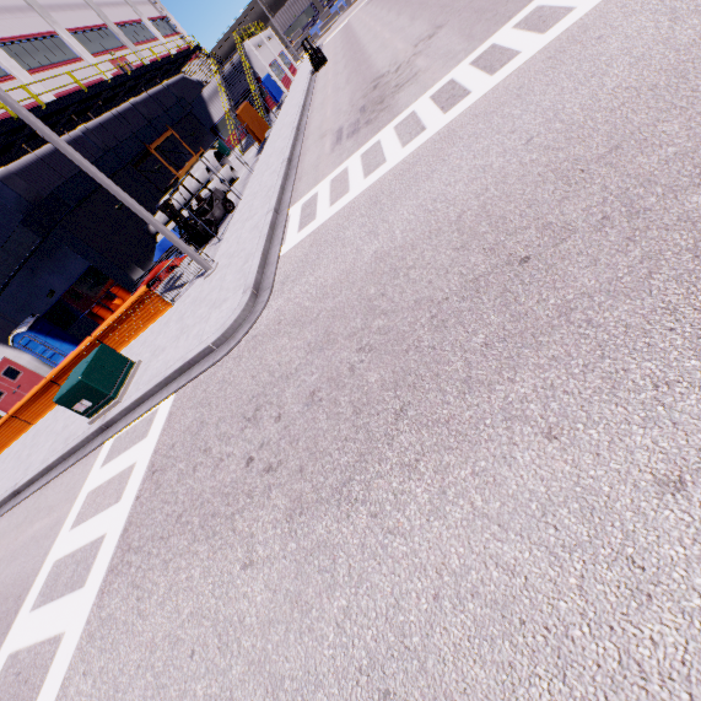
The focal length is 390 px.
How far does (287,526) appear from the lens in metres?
4.11

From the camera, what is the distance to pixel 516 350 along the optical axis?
3563mm

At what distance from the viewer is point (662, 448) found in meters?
2.43

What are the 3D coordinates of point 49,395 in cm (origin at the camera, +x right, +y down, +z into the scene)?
(-1196, 181, 1573)

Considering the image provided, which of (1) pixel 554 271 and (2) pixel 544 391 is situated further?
(1) pixel 554 271

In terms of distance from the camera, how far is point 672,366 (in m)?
2.66

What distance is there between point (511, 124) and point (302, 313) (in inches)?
177

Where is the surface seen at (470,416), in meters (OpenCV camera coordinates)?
(1.07, 0.59, 3.46)

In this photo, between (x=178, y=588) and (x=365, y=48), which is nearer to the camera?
(x=178, y=588)

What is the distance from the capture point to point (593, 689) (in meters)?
2.02

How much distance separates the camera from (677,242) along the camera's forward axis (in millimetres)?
3174

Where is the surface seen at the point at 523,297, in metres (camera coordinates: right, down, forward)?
(1.72, -0.52, 3.88)

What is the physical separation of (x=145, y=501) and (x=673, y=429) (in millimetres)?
7095

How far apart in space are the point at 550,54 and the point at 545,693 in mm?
8587

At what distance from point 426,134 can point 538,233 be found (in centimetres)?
509

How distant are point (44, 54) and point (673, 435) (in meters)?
36.3

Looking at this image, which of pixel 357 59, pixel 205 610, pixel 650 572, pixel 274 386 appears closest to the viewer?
pixel 650 572

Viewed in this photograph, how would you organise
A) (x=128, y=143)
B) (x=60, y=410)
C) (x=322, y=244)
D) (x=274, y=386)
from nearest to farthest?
1. (x=274, y=386)
2. (x=322, y=244)
3. (x=60, y=410)
4. (x=128, y=143)

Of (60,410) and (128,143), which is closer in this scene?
(60,410)

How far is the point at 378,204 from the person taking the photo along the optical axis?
763 cm

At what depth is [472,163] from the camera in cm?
618

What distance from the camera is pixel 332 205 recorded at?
942 centimetres

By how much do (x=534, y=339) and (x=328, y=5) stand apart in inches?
3320
